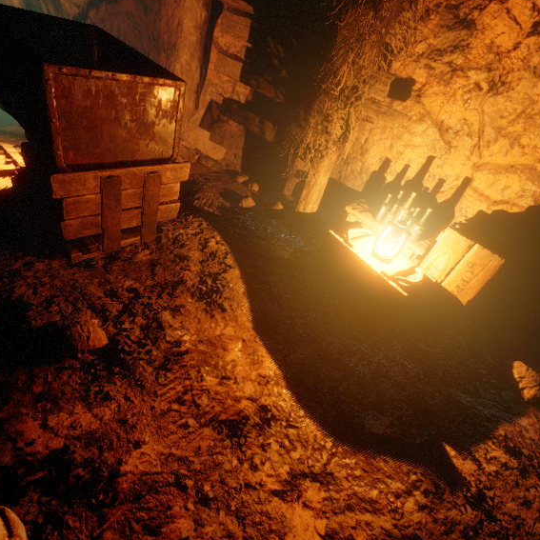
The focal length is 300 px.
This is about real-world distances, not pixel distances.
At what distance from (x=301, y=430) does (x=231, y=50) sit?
500 cm

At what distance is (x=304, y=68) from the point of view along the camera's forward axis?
13.6 feet

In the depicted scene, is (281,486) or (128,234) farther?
(128,234)

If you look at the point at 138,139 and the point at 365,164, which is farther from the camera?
the point at 365,164

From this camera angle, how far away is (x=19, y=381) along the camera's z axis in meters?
1.84

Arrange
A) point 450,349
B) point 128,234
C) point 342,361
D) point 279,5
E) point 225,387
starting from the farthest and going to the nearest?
point 279,5 → point 450,349 → point 128,234 → point 342,361 → point 225,387

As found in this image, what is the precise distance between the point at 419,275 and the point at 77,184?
3150 mm

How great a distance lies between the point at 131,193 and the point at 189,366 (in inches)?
62.4

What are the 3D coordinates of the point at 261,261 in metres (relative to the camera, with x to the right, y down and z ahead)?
(-0.09, -0.10, 3.40)

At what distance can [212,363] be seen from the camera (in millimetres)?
2389

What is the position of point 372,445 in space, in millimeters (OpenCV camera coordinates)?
(746, 1266, 2196)

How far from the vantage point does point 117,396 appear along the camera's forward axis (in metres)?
1.99

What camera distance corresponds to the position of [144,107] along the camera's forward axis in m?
2.44

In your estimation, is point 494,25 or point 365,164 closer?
point 494,25

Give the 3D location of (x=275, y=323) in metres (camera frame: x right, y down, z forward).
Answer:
(0.06, 0.51, 2.94)

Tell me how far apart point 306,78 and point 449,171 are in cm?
211

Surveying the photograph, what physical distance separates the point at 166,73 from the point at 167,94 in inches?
9.6

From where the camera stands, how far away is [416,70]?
324 centimetres

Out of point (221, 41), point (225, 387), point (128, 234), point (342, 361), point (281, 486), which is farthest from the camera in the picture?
point (221, 41)

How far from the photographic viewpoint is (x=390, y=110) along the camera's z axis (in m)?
3.34

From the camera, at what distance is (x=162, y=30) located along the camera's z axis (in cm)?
542

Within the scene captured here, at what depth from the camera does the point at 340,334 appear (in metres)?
3.08

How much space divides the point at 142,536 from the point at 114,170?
7.90 ft
